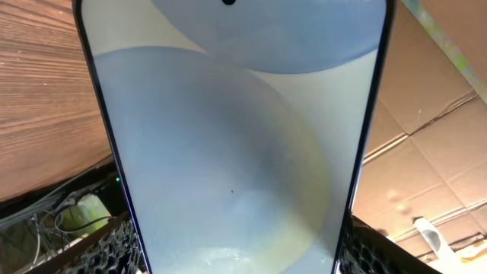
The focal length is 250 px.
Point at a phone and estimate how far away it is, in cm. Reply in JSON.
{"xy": [236, 81], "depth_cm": 6.7}
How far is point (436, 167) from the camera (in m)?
0.797
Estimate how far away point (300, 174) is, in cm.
7.7
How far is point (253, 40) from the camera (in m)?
0.063
